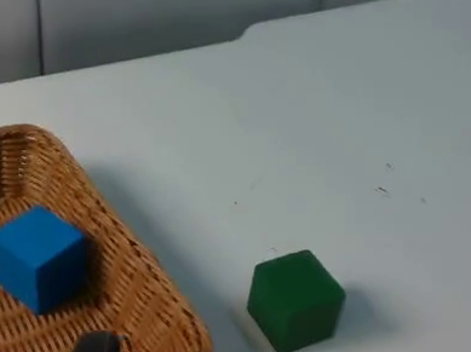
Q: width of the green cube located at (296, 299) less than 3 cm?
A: No.
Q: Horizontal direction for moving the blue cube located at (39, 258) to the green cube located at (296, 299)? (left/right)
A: Right.
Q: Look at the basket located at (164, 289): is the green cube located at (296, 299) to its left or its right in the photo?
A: Right.
